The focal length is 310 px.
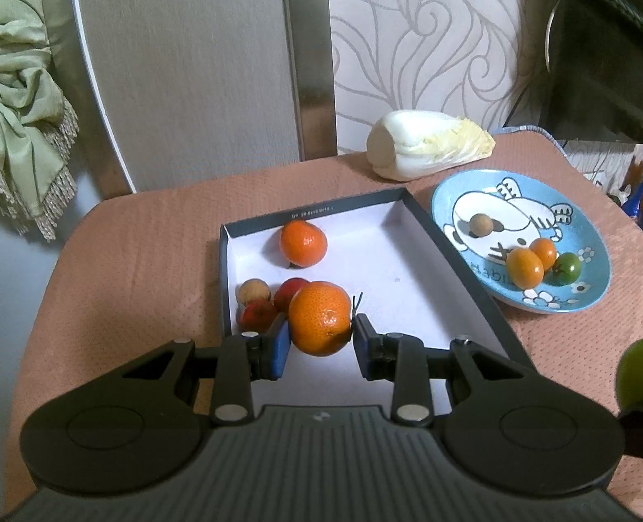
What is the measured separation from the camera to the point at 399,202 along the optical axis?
0.935 ft

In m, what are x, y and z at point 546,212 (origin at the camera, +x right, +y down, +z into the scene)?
(0.266, -0.055, 0.291)

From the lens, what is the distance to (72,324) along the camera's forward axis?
236 millimetres

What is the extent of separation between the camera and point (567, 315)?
20.9 cm

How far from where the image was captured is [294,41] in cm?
32.9

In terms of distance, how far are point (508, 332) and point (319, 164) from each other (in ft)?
1.038

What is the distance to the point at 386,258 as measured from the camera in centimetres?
27.2

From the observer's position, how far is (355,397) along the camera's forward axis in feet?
0.615

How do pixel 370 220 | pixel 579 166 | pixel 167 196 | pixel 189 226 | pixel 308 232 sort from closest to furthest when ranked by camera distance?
pixel 308 232 < pixel 370 220 < pixel 189 226 < pixel 167 196 < pixel 579 166

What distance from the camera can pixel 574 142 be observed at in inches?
24.80

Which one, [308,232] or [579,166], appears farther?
[579,166]

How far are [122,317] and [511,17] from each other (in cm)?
78.8

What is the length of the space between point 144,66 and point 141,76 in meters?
0.015

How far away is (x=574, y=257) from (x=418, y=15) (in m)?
0.441

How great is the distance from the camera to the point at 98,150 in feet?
1.158

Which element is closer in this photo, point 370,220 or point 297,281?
point 297,281

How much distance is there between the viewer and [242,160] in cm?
44.5

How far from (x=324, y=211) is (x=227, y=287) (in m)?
0.109

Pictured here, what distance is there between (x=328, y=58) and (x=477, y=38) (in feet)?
1.045

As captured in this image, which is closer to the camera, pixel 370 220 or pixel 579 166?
pixel 370 220

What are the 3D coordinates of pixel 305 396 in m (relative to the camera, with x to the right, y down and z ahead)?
(-0.011, 0.090, 0.190)

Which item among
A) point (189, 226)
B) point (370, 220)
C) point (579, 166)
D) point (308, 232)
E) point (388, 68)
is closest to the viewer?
point (308, 232)

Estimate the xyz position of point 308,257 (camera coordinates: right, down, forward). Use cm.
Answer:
(-1.1, -0.3, 25.3)
